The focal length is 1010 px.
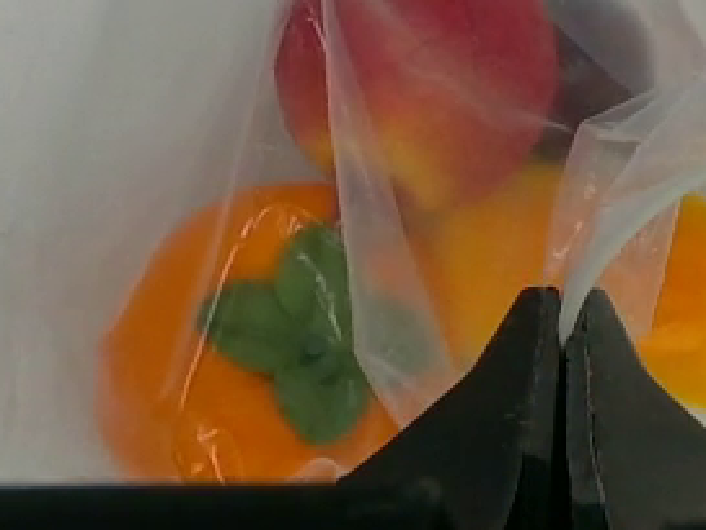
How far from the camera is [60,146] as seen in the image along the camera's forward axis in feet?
0.888

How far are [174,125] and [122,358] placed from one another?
0.062 m

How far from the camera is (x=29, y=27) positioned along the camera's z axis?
0.270 m

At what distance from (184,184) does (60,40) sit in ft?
0.156

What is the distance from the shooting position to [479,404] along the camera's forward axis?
99 millimetres

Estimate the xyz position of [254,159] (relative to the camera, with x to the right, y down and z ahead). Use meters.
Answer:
(-0.026, -0.029, 0.285)

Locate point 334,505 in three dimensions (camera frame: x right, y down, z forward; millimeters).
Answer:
(0, 8, 36)

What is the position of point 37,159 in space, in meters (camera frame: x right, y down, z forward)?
(-0.077, -0.027, 0.269)

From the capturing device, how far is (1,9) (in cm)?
26.8

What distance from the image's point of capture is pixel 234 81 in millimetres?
284

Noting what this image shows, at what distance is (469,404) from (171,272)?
17.9cm

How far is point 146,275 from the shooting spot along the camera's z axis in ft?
0.897

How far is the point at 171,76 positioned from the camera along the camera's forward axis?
0.279 meters

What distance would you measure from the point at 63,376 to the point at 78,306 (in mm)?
17

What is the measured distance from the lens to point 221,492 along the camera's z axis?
38 mm

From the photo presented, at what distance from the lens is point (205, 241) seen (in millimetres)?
271
